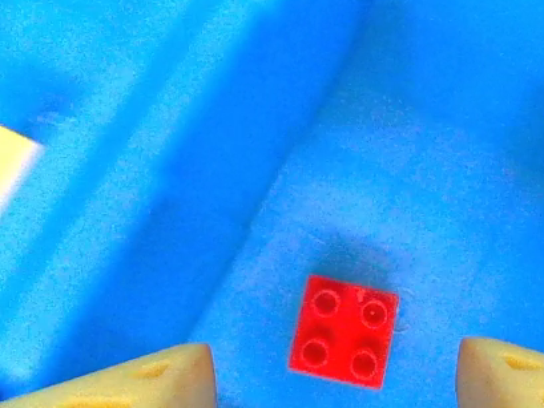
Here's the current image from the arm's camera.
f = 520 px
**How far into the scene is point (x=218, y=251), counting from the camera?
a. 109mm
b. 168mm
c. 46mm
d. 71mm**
b

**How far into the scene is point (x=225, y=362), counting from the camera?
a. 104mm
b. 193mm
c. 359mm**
b

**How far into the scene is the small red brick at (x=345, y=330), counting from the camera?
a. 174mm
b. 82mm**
a

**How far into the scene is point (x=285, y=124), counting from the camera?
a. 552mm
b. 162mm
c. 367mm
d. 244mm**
b

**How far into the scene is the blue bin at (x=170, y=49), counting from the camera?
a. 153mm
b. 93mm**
b

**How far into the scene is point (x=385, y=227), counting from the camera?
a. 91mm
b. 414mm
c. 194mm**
c

